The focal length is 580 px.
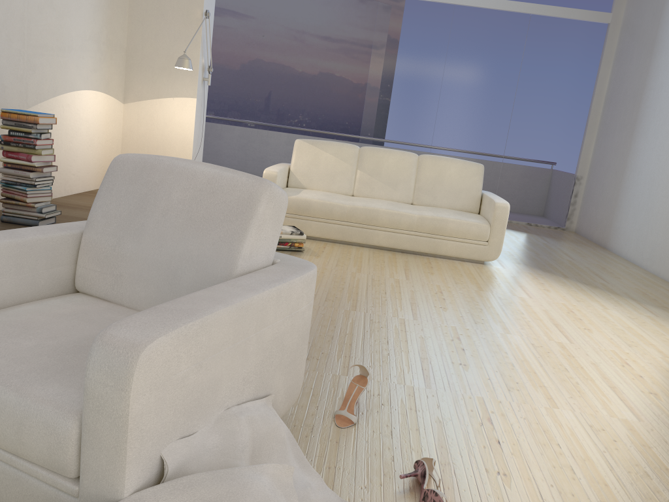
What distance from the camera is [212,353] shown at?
1.37 meters

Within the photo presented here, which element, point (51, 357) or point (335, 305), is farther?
point (335, 305)

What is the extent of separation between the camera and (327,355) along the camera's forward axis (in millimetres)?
2654

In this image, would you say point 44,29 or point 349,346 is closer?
point 349,346

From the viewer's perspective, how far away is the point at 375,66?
25.7 ft

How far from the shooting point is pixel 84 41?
15.5ft

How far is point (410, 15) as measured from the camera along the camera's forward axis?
25.2ft

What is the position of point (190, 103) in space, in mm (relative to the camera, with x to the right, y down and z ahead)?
(-1378, -1409, 5543)

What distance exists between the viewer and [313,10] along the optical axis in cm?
1308

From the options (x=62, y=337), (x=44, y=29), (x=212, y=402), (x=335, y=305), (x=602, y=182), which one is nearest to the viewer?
(x=212, y=402)

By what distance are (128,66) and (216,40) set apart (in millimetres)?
6970

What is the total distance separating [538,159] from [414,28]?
244 cm

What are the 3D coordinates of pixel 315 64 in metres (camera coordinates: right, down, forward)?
(-0.45, -4.33, 13.45)

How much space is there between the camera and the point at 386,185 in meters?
5.55

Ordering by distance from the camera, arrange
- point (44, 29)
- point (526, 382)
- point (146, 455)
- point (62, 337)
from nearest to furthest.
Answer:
point (146, 455) → point (62, 337) → point (526, 382) → point (44, 29)

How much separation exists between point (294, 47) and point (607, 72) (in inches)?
291

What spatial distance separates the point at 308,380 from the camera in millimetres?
2380

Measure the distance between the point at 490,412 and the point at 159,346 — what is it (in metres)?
1.56

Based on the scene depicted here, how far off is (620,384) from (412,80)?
19.2 ft

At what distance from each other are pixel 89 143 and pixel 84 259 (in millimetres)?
3527

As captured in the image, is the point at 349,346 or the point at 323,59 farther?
the point at 323,59

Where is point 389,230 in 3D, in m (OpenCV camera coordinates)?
(0.48, -0.18, 5.08)

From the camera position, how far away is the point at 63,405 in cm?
126
